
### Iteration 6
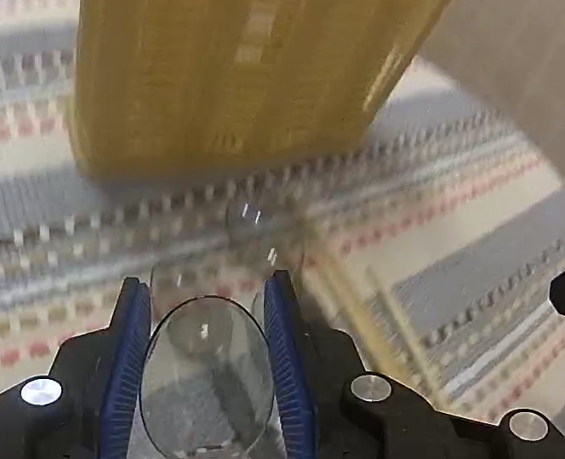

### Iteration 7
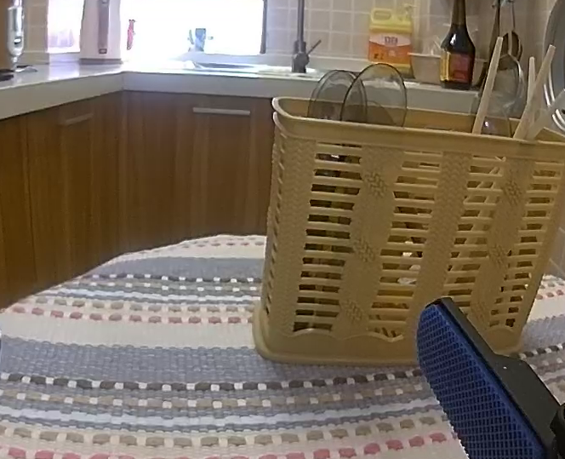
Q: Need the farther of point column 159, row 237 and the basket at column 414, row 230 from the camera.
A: Seen from the camera, of point column 159, row 237 and the basket at column 414, row 230 the further one is point column 159, row 237.
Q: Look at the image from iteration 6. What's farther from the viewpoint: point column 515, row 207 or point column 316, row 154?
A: Of point column 515, row 207 and point column 316, row 154, the one sitting further away is point column 515, row 207.
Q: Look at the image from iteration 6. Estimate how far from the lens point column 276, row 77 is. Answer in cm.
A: The z-distance from the camera to point column 276, row 77 is 23.5 centimeters.
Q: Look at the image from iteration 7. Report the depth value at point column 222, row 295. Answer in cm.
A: Point column 222, row 295 appears at a camera distance of 37.3 centimeters.
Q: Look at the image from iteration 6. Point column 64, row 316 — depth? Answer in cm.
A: The range from the camera to point column 64, row 316 is 20.9 centimeters.
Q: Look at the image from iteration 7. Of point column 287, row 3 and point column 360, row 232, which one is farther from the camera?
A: Of point column 360, row 232 and point column 287, row 3, the one with the larger depth is point column 287, row 3.
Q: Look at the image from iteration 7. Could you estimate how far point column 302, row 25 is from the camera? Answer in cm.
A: From the look of it, point column 302, row 25 is 155.3 centimeters from the camera.
